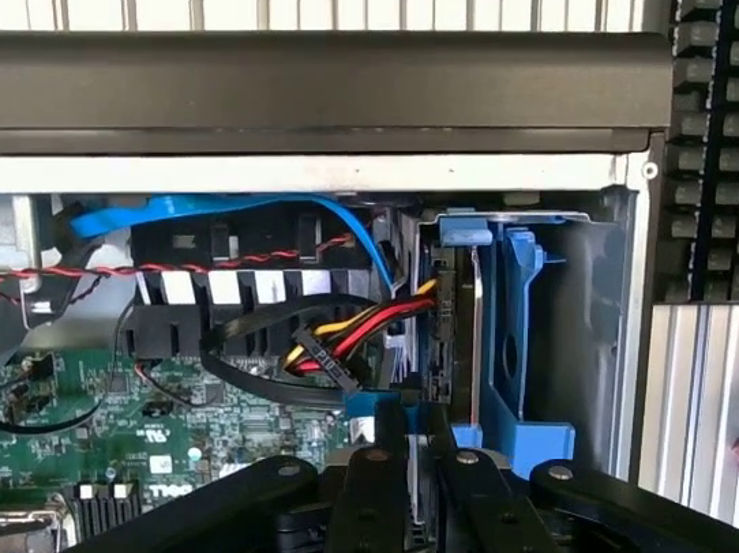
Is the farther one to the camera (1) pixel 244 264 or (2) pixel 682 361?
(2) pixel 682 361

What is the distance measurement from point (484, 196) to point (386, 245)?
0.284 ft

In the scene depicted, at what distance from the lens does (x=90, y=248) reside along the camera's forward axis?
21.2 centimetres

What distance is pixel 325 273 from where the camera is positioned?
0.236 metres

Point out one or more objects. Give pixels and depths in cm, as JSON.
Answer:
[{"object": "disk", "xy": [458, 331], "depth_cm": 18.9}]

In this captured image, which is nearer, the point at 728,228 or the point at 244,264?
the point at 244,264

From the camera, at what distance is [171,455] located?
33.8cm

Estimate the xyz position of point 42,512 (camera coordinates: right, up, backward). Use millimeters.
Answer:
(-206, -149, -336)

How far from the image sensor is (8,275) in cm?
17.1

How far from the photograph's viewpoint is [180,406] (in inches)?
13.08

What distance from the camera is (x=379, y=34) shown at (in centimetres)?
16.0

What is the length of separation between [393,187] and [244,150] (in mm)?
46

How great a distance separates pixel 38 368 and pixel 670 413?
1.340ft

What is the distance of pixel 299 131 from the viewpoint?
0.521 feet

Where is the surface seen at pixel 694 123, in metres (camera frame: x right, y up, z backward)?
(0.183, 0.086, -0.298)

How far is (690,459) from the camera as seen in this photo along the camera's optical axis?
1.232 feet

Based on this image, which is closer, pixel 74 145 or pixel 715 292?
pixel 74 145

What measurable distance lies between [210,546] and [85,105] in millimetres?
130
